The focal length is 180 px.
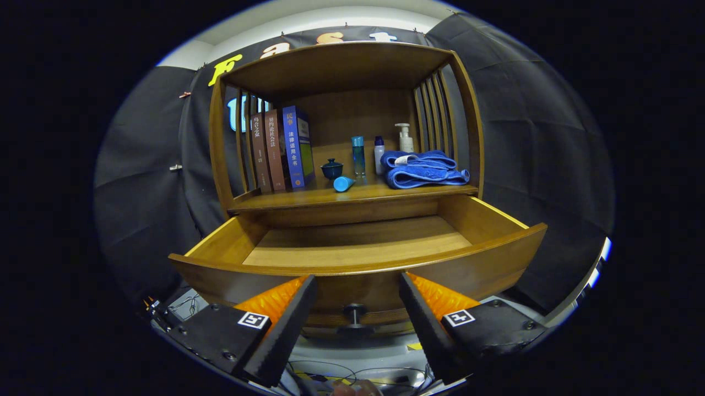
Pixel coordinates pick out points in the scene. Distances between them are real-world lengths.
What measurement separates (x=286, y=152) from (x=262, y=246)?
0.321 meters

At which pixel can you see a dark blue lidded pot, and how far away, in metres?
(332, 168), 0.552 metres

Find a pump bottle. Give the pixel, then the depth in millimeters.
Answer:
[405, 138], 536 millimeters

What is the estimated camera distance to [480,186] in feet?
1.038

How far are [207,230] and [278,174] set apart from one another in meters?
1.073

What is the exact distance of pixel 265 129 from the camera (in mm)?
435

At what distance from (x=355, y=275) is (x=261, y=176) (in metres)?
0.467

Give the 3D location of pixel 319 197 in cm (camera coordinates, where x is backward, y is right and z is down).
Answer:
(-37.3, -7.9, -1.8)

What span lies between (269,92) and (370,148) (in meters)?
0.443

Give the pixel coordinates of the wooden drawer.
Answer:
(358, 269)

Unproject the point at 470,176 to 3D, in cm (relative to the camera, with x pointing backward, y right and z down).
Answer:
(-34.0, 25.2, -7.4)

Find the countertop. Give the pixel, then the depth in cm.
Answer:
(308,199), 36.9 cm

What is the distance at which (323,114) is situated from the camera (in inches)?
23.28

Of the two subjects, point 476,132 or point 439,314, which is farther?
point 476,132

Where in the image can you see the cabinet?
[341,60]

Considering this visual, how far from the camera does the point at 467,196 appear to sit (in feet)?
1.102

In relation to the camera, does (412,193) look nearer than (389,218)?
Yes

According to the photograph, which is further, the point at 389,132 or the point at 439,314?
the point at 389,132

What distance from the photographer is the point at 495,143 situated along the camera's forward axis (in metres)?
0.656

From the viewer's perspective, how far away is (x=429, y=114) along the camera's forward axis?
18.97 inches

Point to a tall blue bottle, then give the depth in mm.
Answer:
(359, 156), 560 mm

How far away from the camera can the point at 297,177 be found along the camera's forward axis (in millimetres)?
506

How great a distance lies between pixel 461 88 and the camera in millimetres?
262
